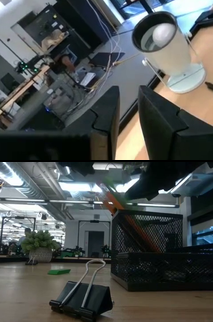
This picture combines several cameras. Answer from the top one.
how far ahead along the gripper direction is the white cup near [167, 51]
29.2 centimeters in the pointing direction.

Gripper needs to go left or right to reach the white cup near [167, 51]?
The white cup near [167, 51]? right.

